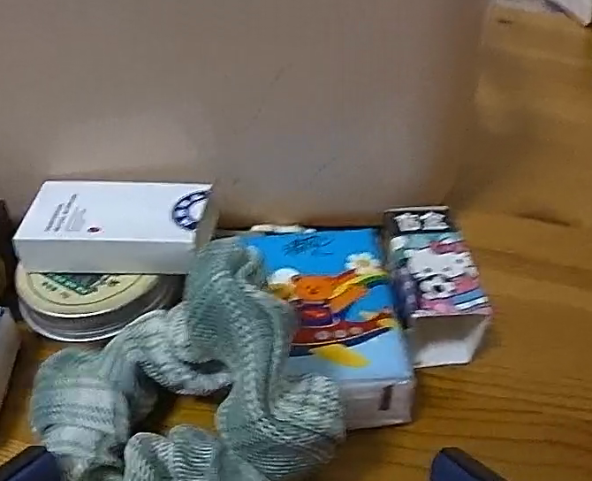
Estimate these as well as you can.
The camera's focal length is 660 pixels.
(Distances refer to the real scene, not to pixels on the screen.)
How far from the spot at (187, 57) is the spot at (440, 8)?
Around 7.5 centimeters.
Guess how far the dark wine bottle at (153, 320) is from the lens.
I can't see the dark wine bottle here.
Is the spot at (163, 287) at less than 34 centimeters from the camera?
Yes.
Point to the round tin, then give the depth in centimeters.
(93, 301), 19.2 centimeters
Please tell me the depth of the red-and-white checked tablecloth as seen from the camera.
This image doesn't seem to have a red-and-white checked tablecloth in it.
